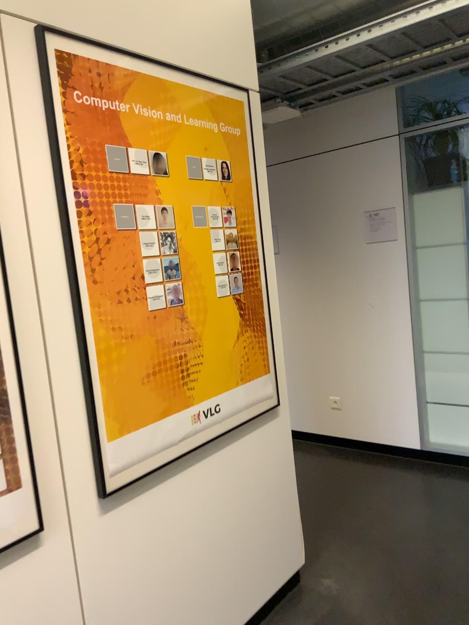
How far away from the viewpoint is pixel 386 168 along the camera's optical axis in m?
3.38

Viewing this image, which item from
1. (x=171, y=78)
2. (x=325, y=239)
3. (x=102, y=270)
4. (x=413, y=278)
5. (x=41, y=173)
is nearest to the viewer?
(x=41, y=173)

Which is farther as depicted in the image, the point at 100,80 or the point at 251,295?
the point at 251,295

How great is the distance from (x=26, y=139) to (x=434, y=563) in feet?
7.91

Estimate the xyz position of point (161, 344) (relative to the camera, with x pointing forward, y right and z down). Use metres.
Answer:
(1.66, -0.23, 0.12)

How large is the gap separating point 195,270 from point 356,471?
7.42ft

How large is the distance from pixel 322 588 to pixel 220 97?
2.10 meters

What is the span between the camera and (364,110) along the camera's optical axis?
3432 millimetres

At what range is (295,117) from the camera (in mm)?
3535

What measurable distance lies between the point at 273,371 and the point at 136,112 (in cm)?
116

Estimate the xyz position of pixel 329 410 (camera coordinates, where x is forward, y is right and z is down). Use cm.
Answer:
(389, 72, 78)

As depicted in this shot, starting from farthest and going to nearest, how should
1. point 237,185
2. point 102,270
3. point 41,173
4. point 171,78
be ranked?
point 237,185 > point 171,78 > point 102,270 > point 41,173

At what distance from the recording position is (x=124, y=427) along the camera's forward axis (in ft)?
5.08

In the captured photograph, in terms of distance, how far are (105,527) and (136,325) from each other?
594 mm

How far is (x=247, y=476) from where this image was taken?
2045 mm

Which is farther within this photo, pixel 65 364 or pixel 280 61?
pixel 280 61

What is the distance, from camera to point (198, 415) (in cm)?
180

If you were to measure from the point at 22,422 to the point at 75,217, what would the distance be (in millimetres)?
557

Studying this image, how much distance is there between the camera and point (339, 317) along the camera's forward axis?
373 cm

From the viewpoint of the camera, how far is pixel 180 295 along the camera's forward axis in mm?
1742

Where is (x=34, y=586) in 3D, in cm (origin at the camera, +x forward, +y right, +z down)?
(133, -51, 72)

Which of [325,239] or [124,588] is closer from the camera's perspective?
[124,588]

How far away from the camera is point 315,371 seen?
12.8ft
